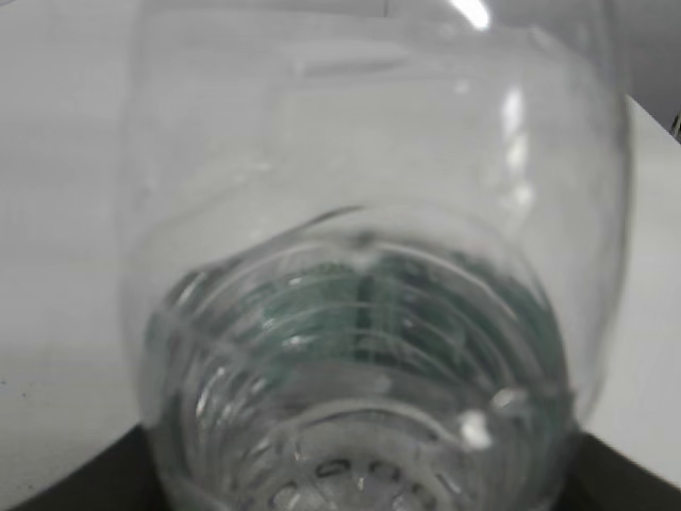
I'd like the distance from the camera to the surface at (130,112). [centimeters]
Answer:
35.3
Which is the more distant of the surface at (609,358) and the surface at (45,67)?
Answer:
surface at (45,67)
What is the depth value of the surface at (569,148)? [centimeters]
Answer:
34.5
